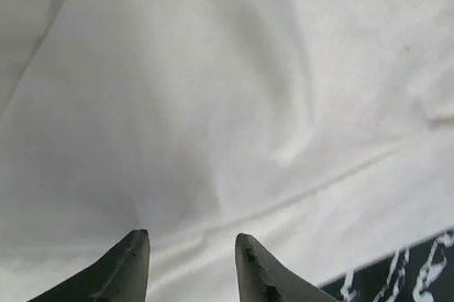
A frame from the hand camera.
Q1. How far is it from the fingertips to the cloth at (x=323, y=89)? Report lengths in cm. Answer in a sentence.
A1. The gap is 7.6 centimeters.

